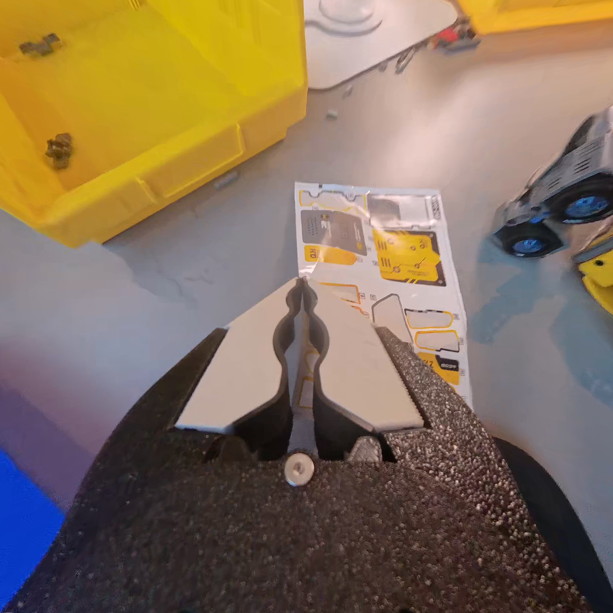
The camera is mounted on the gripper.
depth of the surface at 451,313
A) 19.3 cm
B) 41.4 cm

A

What is the distance between the sticker sheet seen at 394,252 and the yellow bin seen at 159,155, measured point to point?
A) 8.8 cm
B) 18.1 cm

B

need distance the surface at 451,313 to the surface at 544,28
A) 38.4 cm
B) 25.4 cm

A

Give me the range from the camera to the sticker sheet seen at 394,252.
A) 41.6 cm
B) 20.8 cm

B

